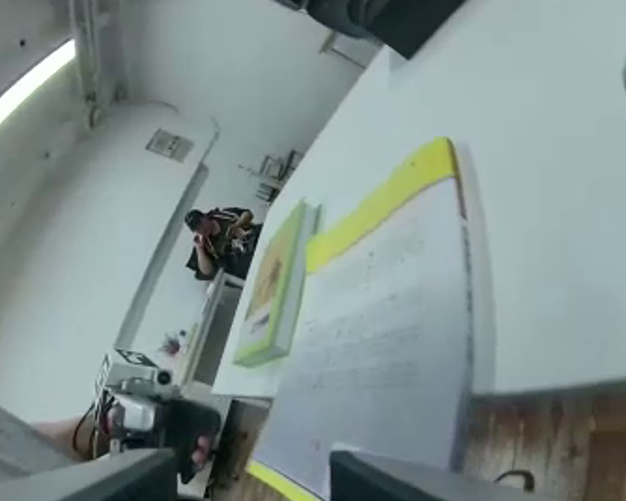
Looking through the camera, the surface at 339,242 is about 31.4 centimetres away.
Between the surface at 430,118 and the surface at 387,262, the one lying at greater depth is the surface at 430,118.
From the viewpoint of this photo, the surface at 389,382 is 16.1 centimetres away.
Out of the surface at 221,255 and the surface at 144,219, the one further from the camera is the surface at 144,219.
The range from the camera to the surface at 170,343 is 215.9 centimetres.
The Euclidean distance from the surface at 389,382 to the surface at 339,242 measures 17.8 centimetres.
